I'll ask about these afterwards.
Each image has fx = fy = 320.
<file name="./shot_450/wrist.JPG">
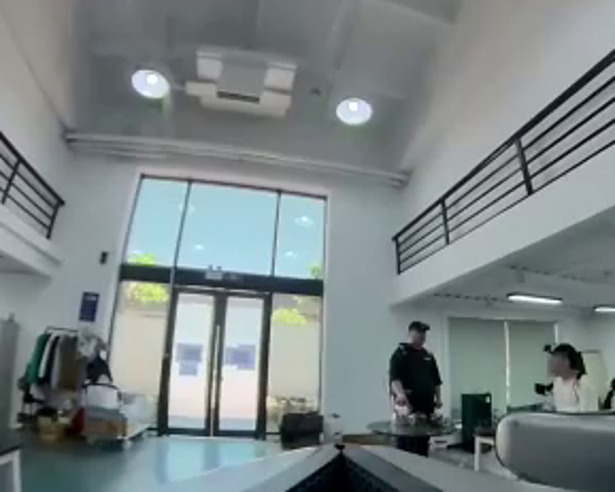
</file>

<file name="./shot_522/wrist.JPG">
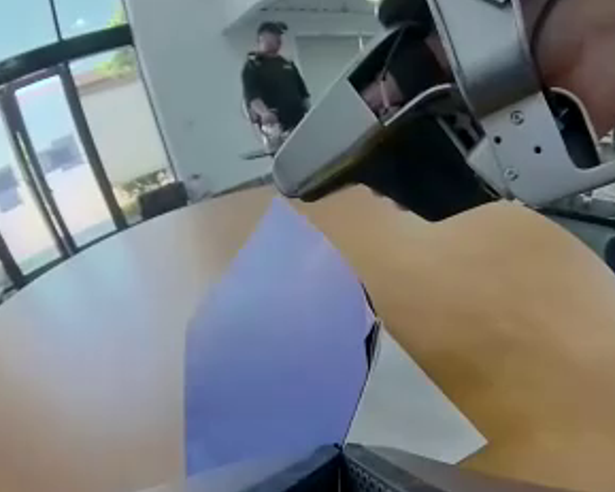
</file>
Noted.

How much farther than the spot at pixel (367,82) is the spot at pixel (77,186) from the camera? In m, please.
3.41
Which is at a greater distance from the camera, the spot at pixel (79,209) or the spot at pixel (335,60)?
spot at pixel (335,60)
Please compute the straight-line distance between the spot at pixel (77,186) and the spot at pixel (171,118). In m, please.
1.42
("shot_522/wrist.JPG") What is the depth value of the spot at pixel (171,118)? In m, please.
3.87
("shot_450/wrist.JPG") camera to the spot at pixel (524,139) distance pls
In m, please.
2.86
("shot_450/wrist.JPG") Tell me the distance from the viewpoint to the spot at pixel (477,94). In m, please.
3.66
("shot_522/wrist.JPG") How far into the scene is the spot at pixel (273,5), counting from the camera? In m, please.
3.95
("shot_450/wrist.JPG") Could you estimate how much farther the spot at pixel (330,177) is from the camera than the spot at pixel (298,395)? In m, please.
1.16
